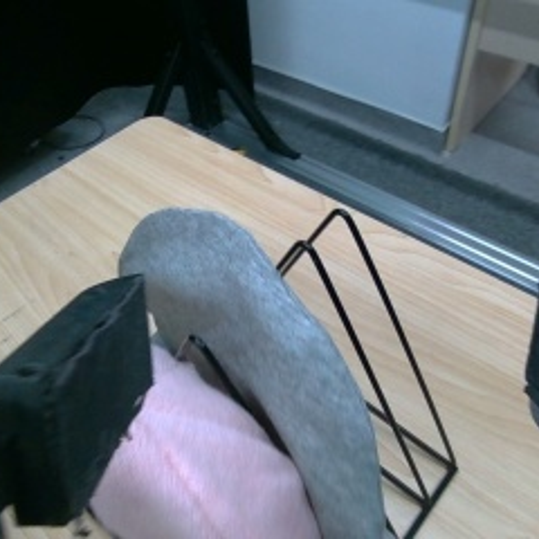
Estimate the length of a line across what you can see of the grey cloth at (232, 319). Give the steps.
Actual size ≈ 16.6 cm
Edge pixels: (151, 216), (382, 511)
Size in the image = √((382 - 151)² + (511 - 216)²) = 375 px
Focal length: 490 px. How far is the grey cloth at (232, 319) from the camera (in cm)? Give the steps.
Depth = focal length · actual size / size in the image = 490 · 16.6 / 375 = 21.7 cm
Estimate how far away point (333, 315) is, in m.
0.401
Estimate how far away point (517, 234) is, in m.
1.239
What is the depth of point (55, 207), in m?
0.509
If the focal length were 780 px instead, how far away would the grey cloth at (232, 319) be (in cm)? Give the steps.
Depth = focal length · actual size / size in the image = 780 · 16.6 / 375 = 34.5 cm
